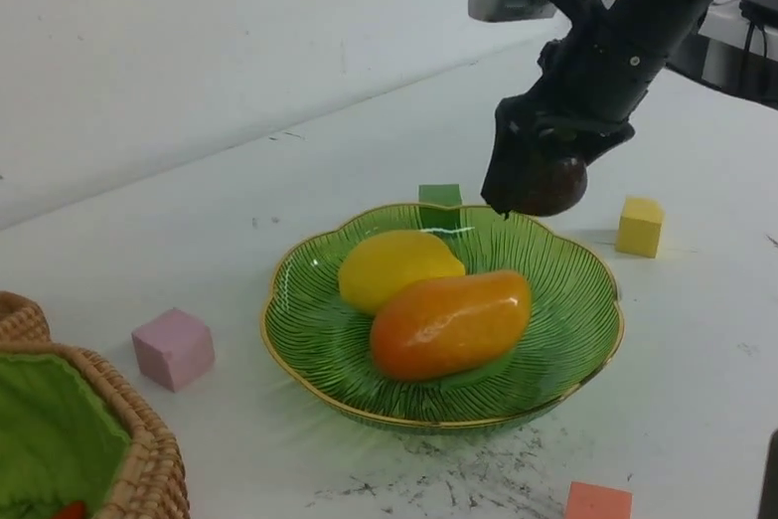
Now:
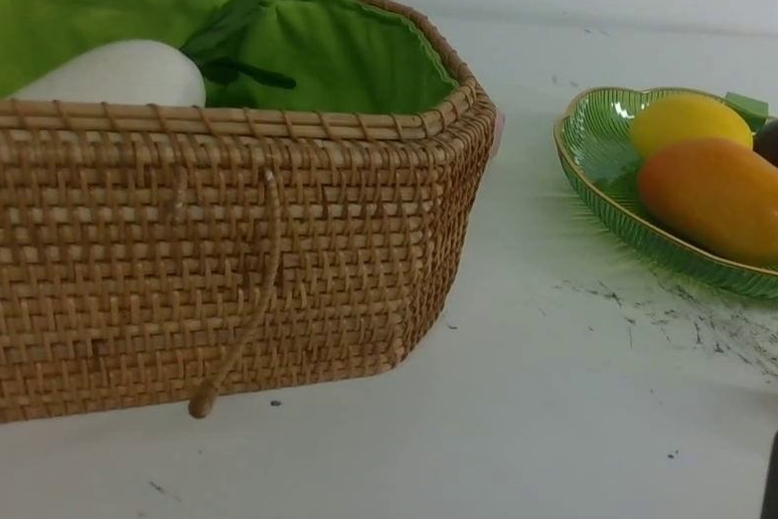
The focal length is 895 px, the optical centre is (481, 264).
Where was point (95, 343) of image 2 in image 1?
out of view
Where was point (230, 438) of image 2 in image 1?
out of view
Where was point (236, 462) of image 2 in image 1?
out of view
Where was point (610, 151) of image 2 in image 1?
[327, 304]
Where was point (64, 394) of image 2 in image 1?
out of view
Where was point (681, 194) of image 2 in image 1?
[398, 349]
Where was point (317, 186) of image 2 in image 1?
out of view
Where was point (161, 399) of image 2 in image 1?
out of view
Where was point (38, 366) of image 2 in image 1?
out of view
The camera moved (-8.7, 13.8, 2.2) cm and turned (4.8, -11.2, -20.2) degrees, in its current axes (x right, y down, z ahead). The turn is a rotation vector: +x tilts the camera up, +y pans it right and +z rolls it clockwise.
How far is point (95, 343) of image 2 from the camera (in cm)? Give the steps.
Match in image 1: out of view, so can't triangulate
Estimated depth ≈ 32.6 cm
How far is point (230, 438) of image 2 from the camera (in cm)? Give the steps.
Match in image 1: out of view, so can't triangulate
Estimated depth ≈ 35.9 cm
